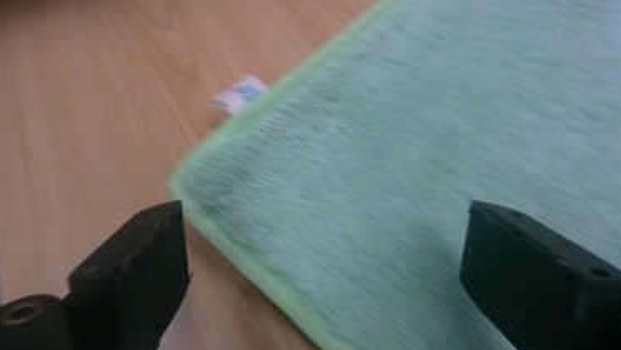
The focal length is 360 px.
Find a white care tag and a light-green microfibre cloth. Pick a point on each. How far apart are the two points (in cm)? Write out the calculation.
White care tag: at (250, 87), depth ≈ 15.8 cm
Light-green microfibre cloth: at (468, 100), depth ≈ 12.4 cm
Gap in the image plane ≈ 8.0 cm
Depth gap = 15.8 - 12.4 = 3.4 cm
Straight-line distance = sqrt(gap in the image plane^2 + depth gap^2) = sqrt(8.0^2 + 3.4^2) = 8.7 cm
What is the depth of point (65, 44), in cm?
18.8
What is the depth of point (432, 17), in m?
0.163
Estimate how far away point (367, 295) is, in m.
0.092
